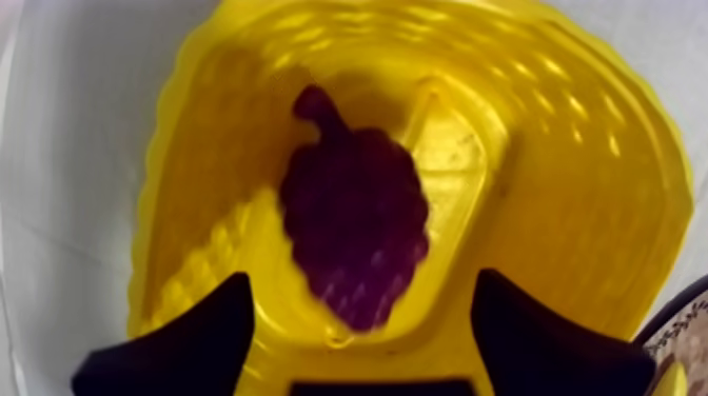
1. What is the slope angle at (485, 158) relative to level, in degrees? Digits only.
2
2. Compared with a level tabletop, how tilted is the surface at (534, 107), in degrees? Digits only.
79
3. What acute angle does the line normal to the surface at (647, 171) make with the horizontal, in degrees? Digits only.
9
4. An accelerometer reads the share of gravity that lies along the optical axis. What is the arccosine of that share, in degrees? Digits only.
17
